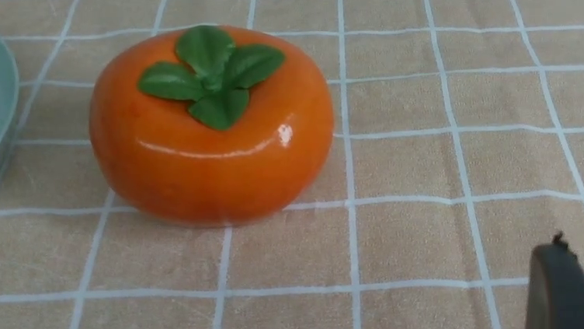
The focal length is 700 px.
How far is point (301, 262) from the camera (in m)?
0.260
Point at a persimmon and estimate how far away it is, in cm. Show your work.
Pixel: (213, 114)
Opposite edges: (89, 126), (333, 126)
Span in the image = 333 - 89 = 244 px
True span ≈ 8.6 cm
Depth = focal length · true span / span in the image = 700 · 8.6 / 244 = 24.7 cm
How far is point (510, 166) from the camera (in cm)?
29.6
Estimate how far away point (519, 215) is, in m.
0.277
